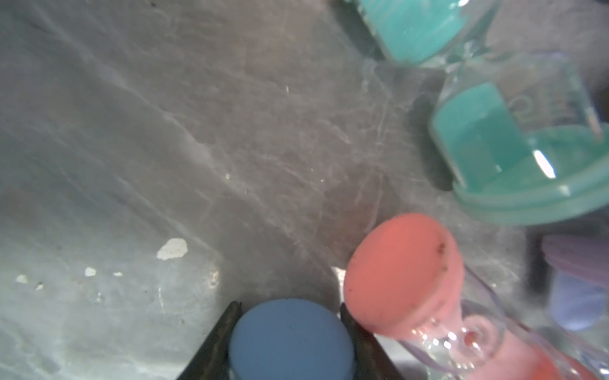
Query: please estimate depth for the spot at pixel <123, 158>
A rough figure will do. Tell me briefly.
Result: The distance between the lens and the spot at pixel <123, 158> is 0.09 m.
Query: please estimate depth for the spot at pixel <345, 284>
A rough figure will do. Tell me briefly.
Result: The distance between the lens and the spot at pixel <345, 284> is 0.08 m.
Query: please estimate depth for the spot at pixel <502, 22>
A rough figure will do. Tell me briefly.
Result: The distance between the lens and the spot at pixel <502, 22> is 0.09 m.
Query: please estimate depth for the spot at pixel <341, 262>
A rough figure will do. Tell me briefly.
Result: The distance between the lens and the spot at pixel <341, 262> is 0.10 m.
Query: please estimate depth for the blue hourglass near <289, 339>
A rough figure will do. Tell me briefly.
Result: The distance between the lens and the blue hourglass near <289, 339> is 0.07 m.
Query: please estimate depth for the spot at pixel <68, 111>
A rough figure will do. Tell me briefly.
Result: The distance between the lens and the spot at pixel <68, 111> is 0.08 m.
